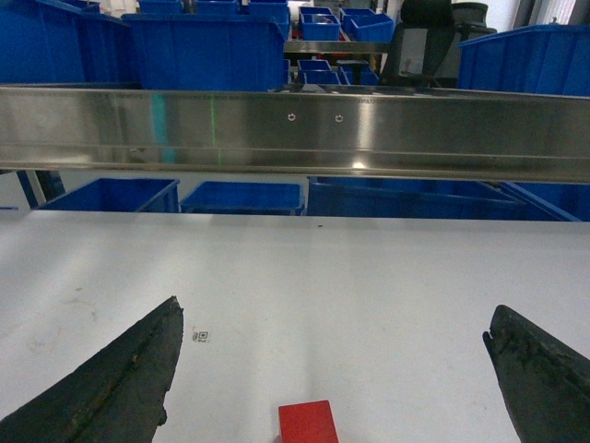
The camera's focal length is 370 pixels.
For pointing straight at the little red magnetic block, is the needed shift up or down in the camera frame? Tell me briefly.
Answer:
The gripper should go down.
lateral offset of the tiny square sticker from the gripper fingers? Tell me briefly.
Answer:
Approximately 108 mm left.
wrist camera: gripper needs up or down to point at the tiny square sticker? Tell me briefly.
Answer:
Move down in the image.
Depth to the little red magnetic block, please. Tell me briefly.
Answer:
Estimated at 239 mm.
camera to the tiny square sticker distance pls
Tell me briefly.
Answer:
Approximately 343 mm.
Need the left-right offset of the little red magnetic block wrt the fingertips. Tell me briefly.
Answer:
Just about 8 mm left.
